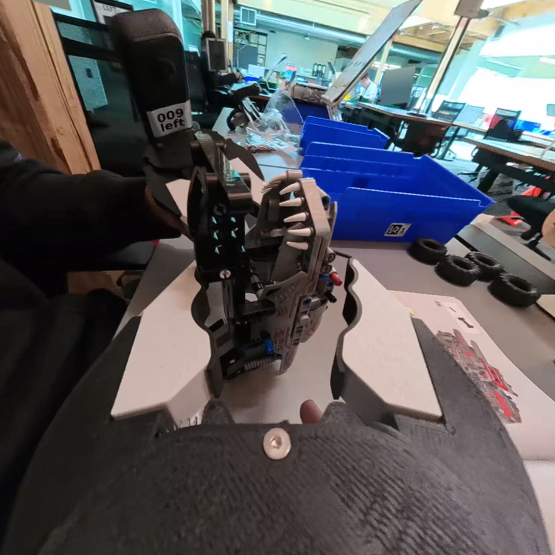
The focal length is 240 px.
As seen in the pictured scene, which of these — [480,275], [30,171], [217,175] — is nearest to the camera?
[217,175]

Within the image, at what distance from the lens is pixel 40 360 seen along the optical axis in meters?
0.183

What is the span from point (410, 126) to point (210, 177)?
3.993 metres

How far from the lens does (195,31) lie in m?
4.024

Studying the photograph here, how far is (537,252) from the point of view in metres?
1.755

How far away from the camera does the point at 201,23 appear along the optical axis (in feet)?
13.209

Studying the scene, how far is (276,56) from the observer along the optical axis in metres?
4.840

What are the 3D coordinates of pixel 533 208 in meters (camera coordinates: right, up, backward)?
(1.812, 0.492, -1.689)

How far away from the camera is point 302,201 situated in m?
0.113

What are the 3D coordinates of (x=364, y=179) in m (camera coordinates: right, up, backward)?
(0.204, 0.231, -0.558)

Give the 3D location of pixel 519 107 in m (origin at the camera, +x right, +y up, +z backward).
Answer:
(4.119, 2.891, -4.069)

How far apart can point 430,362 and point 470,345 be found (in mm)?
282

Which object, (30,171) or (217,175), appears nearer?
(217,175)

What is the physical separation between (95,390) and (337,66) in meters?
6.520

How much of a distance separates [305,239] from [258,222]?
1.23 inches

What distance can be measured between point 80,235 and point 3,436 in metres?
0.214

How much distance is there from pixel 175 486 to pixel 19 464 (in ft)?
0.655

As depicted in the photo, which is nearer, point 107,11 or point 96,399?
point 96,399

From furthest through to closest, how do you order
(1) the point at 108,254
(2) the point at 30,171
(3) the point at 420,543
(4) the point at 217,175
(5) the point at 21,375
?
(1) the point at 108,254
(2) the point at 30,171
(5) the point at 21,375
(4) the point at 217,175
(3) the point at 420,543

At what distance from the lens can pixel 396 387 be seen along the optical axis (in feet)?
0.212

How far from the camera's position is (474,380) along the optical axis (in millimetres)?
239

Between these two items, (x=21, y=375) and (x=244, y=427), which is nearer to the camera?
(x=244, y=427)

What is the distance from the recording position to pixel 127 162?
3.851 feet
